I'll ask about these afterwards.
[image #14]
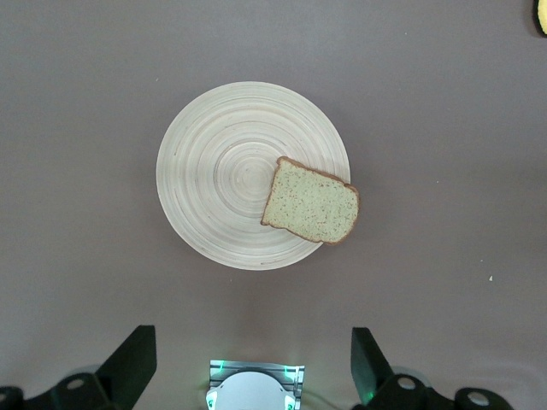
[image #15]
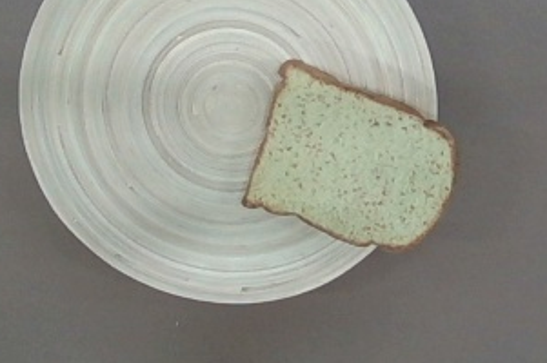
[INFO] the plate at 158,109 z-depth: 531 mm
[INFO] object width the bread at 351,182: 139 mm
